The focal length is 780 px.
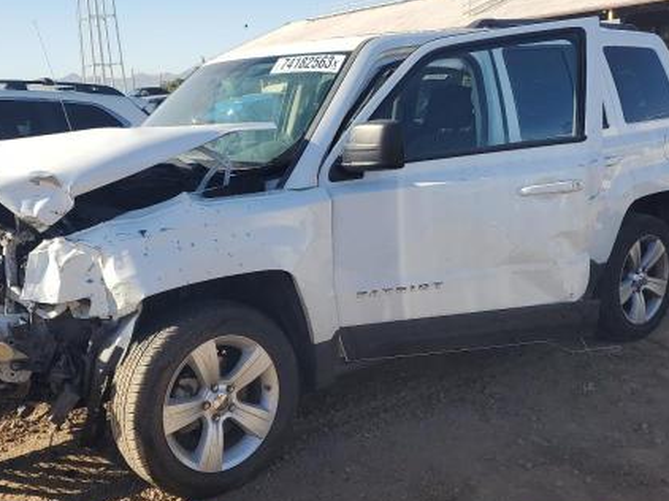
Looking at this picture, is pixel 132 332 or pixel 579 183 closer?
pixel 132 332

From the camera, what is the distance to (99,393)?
314cm

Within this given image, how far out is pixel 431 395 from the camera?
14.6ft

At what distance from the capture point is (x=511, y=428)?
13.3 ft

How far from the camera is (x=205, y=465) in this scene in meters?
3.26

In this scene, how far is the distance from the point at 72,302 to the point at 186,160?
3.65 ft

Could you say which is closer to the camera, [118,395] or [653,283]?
[118,395]

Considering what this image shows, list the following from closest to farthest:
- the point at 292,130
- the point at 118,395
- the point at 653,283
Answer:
1. the point at 118,395
2. the point at 292,130
3. the point at 653,283

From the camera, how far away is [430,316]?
396 cm

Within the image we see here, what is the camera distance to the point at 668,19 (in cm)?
3195

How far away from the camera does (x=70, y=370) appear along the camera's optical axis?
315 centimetres

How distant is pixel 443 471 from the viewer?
362 centimetres

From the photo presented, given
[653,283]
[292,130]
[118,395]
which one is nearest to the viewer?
[118,395]

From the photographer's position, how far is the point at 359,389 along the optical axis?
451 cm

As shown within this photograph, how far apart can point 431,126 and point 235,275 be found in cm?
141

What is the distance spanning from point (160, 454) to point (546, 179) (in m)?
2.44

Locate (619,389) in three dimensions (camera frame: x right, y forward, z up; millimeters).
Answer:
(1623, 4606, -798)

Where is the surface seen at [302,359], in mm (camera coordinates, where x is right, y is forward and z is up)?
(-154, 3677, -513)

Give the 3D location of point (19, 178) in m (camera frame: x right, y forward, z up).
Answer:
(-1.24, 3.02, 0.29)

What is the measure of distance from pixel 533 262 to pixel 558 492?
126cm

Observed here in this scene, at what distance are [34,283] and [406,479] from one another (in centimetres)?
184

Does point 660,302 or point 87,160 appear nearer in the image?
point 87,160

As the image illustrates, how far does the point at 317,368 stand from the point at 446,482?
77 cm
